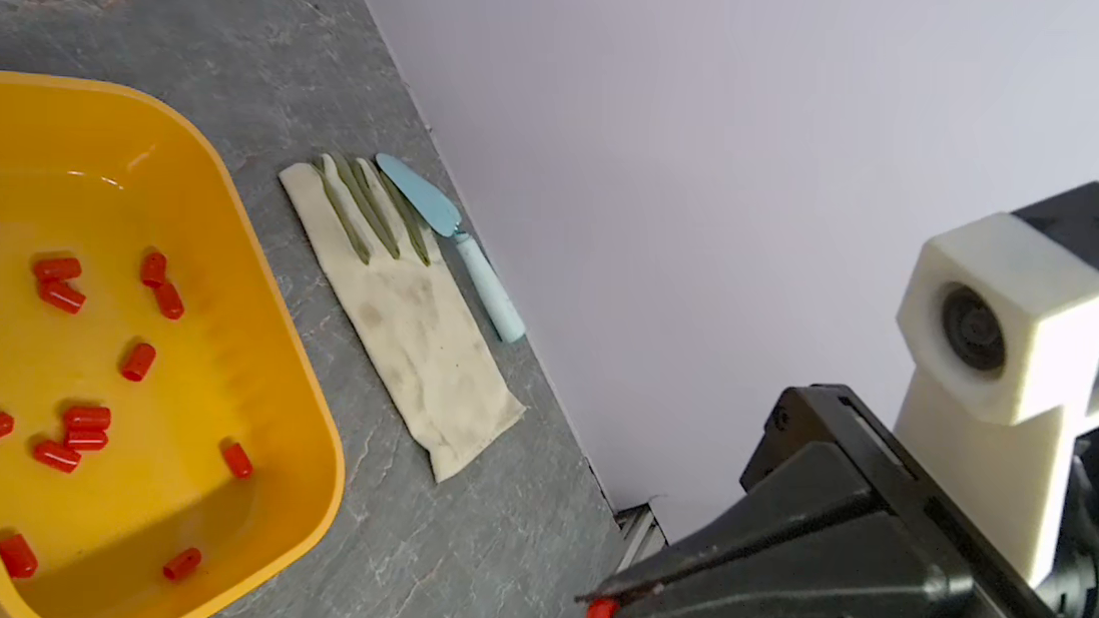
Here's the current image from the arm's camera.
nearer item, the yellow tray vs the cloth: The yellow tray.
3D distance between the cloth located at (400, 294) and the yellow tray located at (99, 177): 21.3 cm.
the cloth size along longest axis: 25.3 cm.
